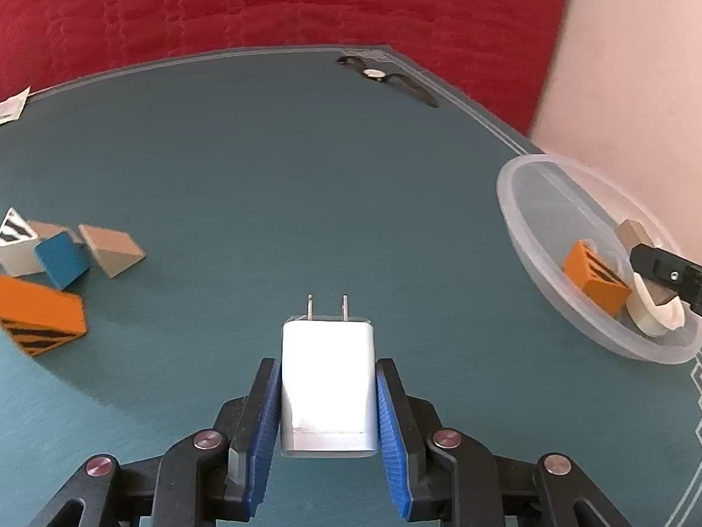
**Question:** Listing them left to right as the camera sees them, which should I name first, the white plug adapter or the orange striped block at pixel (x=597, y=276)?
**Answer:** the white plug adapter

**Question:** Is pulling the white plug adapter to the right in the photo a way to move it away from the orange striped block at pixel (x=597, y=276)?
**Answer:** no

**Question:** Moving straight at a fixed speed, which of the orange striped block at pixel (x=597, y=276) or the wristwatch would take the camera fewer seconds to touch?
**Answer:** the orange striped block

